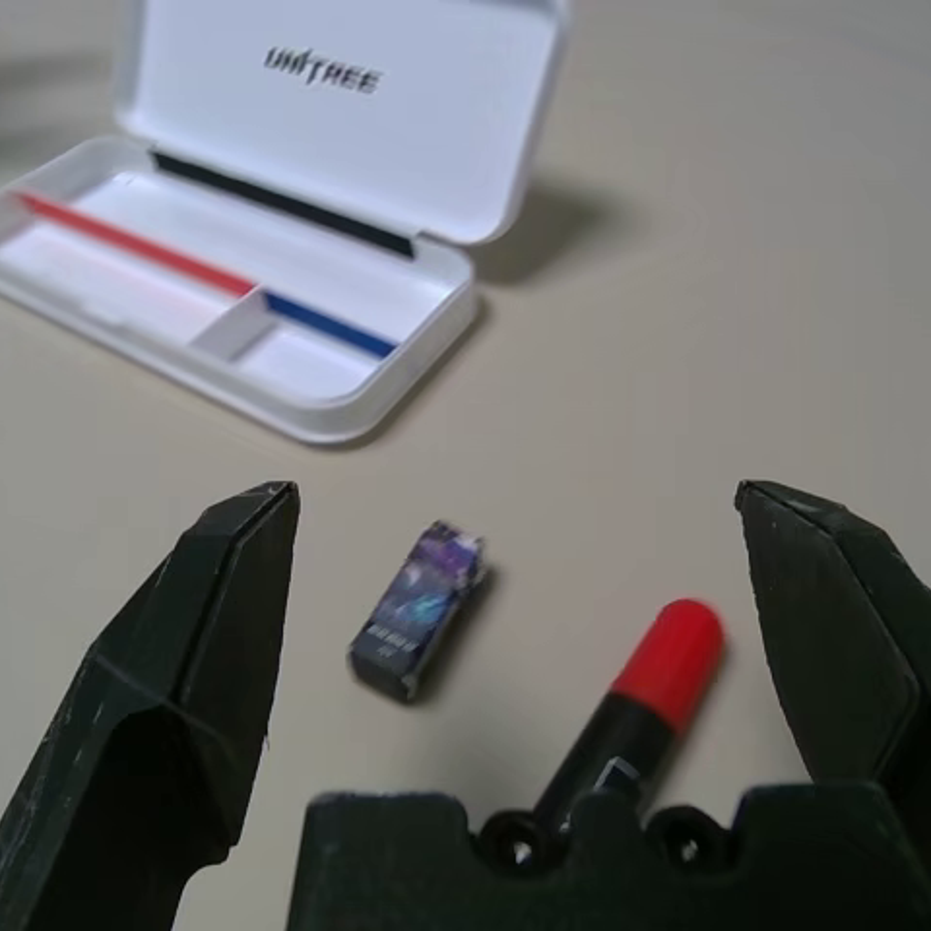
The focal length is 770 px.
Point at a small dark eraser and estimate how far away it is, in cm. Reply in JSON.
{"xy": [419, 609], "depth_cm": 17.3}
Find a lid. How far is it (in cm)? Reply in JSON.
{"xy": [334, 96], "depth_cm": 27.3}
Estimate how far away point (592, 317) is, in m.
0.25
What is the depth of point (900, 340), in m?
0.24
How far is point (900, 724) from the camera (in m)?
0.08
